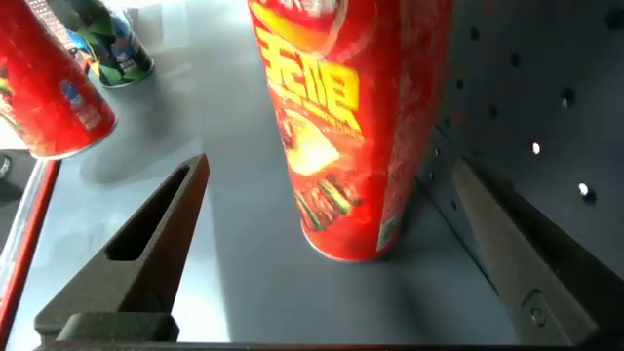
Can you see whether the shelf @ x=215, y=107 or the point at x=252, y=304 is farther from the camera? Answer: the shelf @ x=215, y=107
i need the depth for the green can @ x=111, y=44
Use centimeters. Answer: 34.2 cm
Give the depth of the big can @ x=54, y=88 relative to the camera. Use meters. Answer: 0.226 m
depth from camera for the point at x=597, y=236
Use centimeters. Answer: 11.7 cm
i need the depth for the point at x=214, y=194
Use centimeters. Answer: 26.8 cm
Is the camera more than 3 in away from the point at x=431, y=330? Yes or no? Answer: yes
